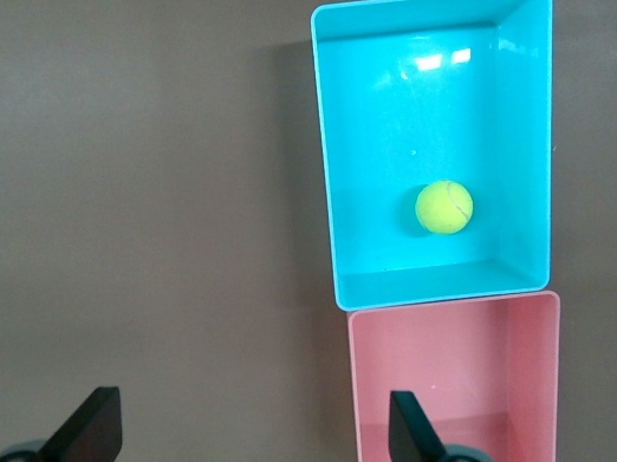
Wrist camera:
Query: Would the tennis ball at (445,202) make it through a 8.3 centimetres-wide passage? Yes or no?
Result: Yes.
Query: Give the 3D distance separating the pink bin at (476,359) and the blue bin at (434,82).
Result: About 37.6 centimetres apart.
Query: Say the depth of the pink bin at (476,359).
Result: I'd estimate 63.0 centimetres.
